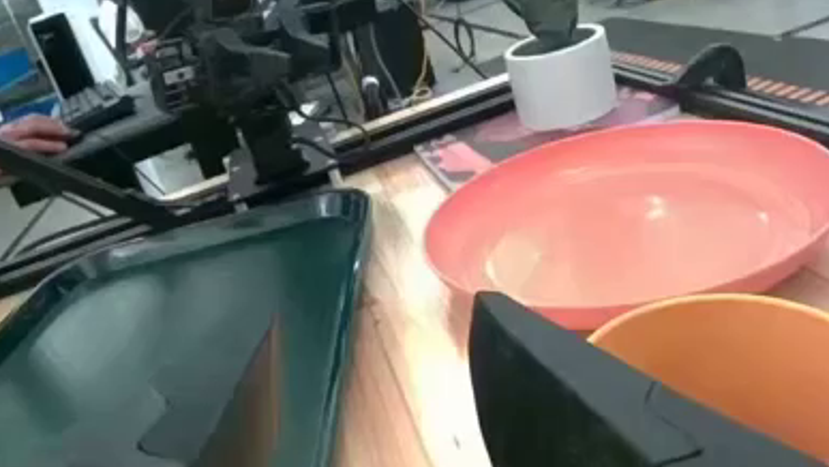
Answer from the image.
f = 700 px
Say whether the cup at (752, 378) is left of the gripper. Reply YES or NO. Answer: NO
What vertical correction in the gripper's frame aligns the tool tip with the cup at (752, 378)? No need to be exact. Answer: down by 7 centimetres
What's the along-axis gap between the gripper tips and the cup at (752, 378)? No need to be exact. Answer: approx. 9 centimetres
